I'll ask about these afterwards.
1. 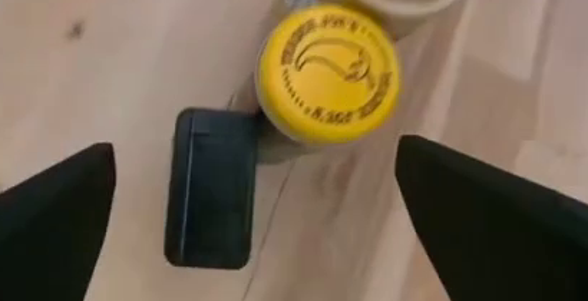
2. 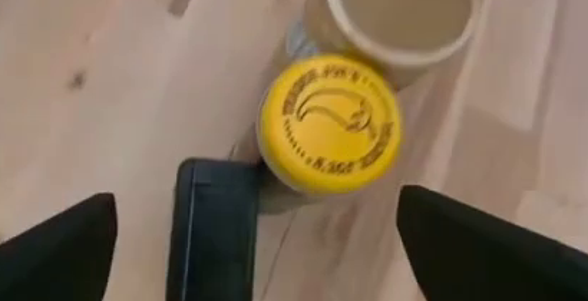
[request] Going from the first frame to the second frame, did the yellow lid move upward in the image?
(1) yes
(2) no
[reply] 2
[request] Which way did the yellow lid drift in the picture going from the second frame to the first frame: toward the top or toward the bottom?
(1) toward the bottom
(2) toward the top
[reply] 2
